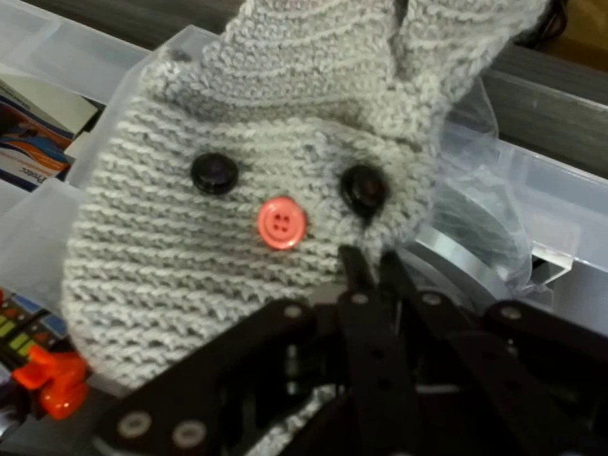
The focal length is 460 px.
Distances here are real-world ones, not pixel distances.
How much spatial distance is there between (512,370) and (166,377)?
69 millimetres

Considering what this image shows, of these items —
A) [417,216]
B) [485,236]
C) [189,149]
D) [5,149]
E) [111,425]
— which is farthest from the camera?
[5,149]

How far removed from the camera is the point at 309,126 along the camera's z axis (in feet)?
0.542

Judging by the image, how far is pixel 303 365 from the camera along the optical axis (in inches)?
4.75

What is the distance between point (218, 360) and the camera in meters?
0.099

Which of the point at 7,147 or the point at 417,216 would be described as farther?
the point at 7,147

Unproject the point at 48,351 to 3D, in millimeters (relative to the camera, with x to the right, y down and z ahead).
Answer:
(-90, 44, 160)

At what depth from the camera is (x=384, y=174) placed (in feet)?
0.516

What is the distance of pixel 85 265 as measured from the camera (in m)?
0.159

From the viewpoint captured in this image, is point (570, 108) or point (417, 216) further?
point (570, 108)

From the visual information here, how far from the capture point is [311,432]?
0.084 m

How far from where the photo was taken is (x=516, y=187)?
226mm

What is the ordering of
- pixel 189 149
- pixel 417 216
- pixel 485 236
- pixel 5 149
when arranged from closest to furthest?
pixel 417 216 → pixel 189 149 → pixel 485 236 → pixel 5 149

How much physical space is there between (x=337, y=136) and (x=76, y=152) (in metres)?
0.277

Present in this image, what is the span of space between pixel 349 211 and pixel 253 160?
0.041 meters

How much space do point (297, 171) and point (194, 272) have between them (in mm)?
50

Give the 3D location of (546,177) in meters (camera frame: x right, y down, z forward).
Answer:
(0.116, -0.024, 0.228)

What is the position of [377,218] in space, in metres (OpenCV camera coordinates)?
(0.024, -0.003, 0.155)

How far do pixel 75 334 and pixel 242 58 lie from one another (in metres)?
0.121

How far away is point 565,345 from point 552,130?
16.1 cm

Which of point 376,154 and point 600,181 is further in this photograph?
point 600,181

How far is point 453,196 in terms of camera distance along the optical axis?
0.180 m

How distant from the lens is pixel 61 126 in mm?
370
